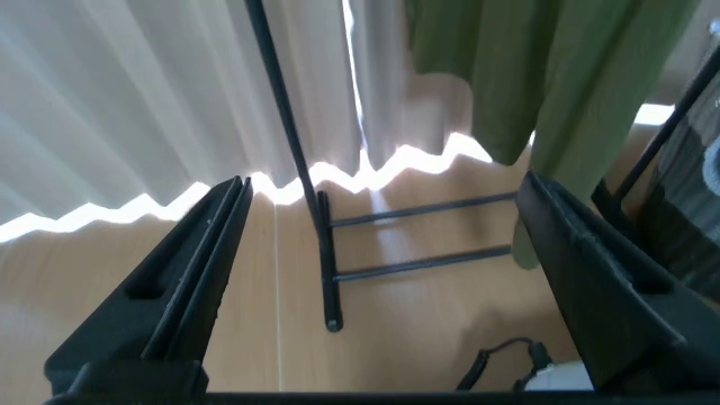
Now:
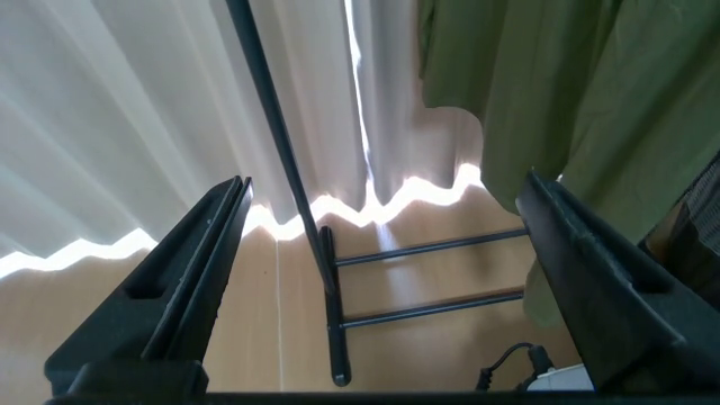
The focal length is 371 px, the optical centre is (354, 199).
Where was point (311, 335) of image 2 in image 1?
[307, 289]
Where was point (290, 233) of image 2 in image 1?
[289, 197]
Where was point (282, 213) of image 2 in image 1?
[281, 176]
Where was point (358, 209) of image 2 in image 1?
[352, 174]
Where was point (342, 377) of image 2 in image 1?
[335, 323]
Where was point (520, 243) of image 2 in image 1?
[505, 207]
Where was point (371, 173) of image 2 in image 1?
[365, 140]
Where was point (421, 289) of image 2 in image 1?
[410, 248]
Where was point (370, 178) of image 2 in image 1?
[364, 145]
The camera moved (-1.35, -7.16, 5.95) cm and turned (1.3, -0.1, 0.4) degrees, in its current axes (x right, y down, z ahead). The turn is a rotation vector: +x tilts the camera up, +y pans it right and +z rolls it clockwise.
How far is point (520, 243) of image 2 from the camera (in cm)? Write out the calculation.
In image 1: (505, 207)
Lens distortion: small
With the camera's turn undone = (505, 207) rotated by (-1.3, 0.1, -0.4) degrees = (506, 214)
Shift in y = 214 - 243 = -29 px
Pixels from centre = 214 - 199 = 15 px
Depth = (focal length * move down - pixels from centre * move ahead) / shift = (371 * (-7.16) - 15 * 5.95) / (-29) = (-2656.36 - 89.25) / (-29) = -2745.61 / (-29) = 94.7 cm
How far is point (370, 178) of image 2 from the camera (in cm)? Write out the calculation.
In image 1: (364, 145)
Lens distortion: small
With the camera's turn undone = (364, 145) rotated by (-1.3, 0.1, -0.4) degrees = (364, 153)
Shift in y = 153 - 178 = -25 px
Pixels from centre = 153 - 199 = -46 px
Depth = (focal length * move down - pixels from centre * move ahead) / shift = (371 * (-7.16) - (-46) * 5.95) / (-25) = (-2656.36 - (-273.7)) / (-25) = -2382.66 / (-25) = 95.3 cm
